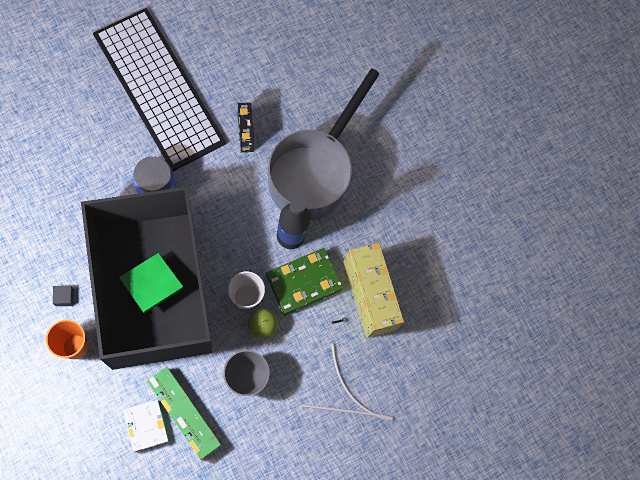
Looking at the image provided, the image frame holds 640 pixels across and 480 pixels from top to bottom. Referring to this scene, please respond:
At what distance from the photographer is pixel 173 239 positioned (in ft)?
6.113

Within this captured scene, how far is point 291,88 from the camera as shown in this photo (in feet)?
6.478

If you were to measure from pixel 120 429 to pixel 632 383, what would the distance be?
41.30 inches

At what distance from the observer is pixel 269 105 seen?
1960mm

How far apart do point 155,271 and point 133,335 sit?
0.453 feet

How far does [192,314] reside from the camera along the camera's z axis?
182.8 cm

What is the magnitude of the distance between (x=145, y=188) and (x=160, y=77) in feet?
0.945

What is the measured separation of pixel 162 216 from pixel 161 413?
0.400m

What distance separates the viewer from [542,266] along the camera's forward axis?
1.924 metres

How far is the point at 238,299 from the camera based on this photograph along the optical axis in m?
1.843

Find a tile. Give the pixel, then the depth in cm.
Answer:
(151, 283), 177.8 cm

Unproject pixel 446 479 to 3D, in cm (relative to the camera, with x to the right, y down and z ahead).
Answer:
(25.2, 47.6, 179.5)

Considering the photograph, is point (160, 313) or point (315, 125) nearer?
point (160, 313)

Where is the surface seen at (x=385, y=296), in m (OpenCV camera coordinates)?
(0.129, 0.111, 1.772)

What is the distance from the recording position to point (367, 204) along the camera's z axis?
192.4cm

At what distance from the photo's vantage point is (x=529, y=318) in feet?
6.211

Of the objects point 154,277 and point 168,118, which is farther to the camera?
point 168,118
